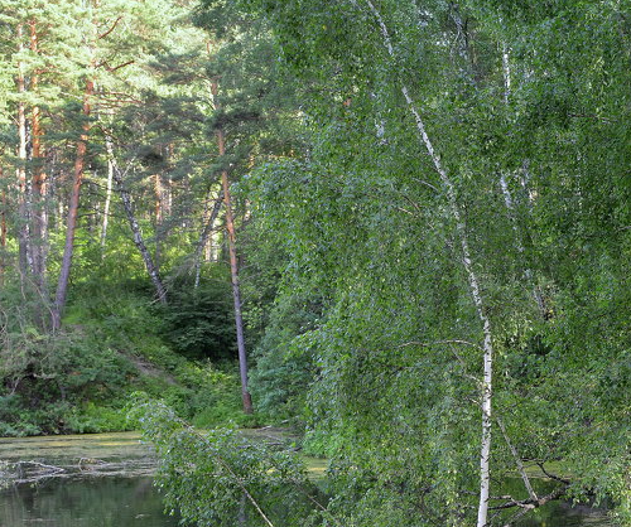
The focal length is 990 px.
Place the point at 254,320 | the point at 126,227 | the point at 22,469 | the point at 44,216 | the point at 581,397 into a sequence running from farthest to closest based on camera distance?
the point at 126,227 → the point at 44,216 → the point at 254,320 → the point at 22,469 → the point at 581,397

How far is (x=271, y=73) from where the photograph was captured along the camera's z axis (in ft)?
71.2

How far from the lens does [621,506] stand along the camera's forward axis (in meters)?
6.57

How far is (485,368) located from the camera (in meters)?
7.60

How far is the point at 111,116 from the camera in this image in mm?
31237

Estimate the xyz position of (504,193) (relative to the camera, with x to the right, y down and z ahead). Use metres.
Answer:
(1.58, -0.59, 8.14)

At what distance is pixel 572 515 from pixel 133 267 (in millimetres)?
24216

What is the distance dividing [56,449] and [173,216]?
12504 mm

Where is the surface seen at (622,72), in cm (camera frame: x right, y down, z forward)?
(248, -155, 780)

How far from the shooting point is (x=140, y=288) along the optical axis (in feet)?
110

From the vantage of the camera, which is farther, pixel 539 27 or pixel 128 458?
pixel 128 458

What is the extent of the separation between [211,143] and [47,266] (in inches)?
342

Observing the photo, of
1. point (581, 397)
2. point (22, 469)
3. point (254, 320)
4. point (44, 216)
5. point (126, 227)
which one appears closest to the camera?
point (581, 397)

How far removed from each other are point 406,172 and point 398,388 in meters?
1.77

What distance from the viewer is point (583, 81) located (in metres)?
7.98

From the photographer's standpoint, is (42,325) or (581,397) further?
(42,325)

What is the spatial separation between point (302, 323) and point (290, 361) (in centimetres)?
223

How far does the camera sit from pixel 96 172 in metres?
37.1

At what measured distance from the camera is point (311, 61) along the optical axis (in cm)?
859

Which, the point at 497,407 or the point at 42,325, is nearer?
the point at 497,407

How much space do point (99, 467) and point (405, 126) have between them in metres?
14.6

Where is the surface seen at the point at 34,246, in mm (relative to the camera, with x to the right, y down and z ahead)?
(-8490, -527, 30576)

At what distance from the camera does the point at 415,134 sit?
26.5 feet
